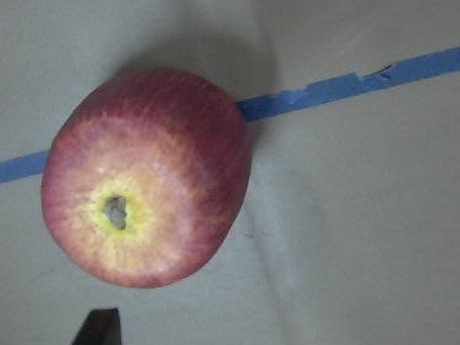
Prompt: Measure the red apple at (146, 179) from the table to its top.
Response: approximately 0.058 metres

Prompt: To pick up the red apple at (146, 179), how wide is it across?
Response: approximately 0.070 metres

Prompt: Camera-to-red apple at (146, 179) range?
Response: approximately 0.196 metres

